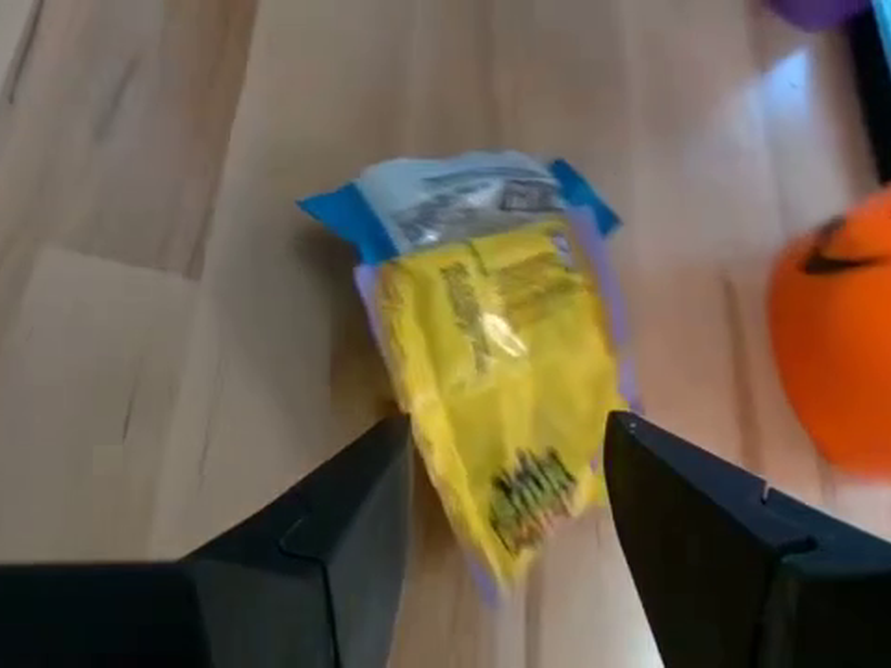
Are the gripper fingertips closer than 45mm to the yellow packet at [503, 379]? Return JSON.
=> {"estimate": true}
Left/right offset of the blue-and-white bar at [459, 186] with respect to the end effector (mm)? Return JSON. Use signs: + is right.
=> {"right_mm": -11}
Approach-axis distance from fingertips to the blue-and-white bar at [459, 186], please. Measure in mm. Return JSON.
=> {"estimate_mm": 54}
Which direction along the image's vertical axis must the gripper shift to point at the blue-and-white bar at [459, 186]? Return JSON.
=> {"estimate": "up"}
